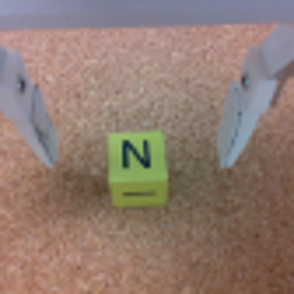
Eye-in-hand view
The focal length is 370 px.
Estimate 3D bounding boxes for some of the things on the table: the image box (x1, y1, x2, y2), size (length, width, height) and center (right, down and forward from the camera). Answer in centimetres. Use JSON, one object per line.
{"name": "yellow-green letter cube", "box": [108, 130, 168, 206], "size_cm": [3.5, 3.4, 3.7], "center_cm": [-0.6, 1.6, 23.2]}

